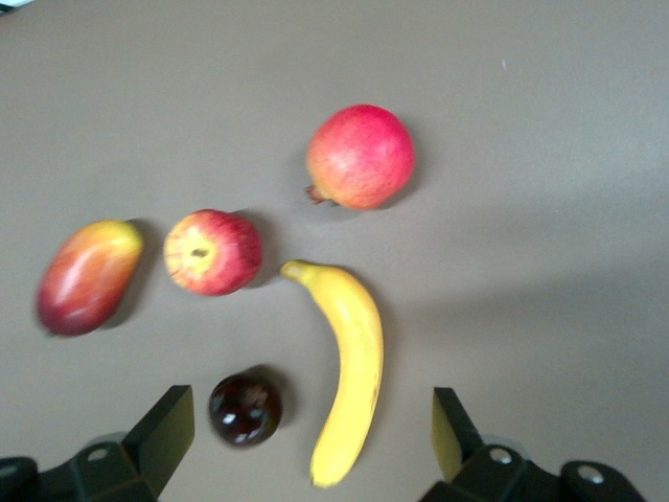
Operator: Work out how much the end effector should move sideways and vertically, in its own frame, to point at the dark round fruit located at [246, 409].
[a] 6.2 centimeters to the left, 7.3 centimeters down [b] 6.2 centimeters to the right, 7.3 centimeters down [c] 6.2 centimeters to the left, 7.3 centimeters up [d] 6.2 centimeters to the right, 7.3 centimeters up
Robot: a
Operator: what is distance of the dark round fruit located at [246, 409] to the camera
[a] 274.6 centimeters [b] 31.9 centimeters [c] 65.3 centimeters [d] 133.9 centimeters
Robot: b
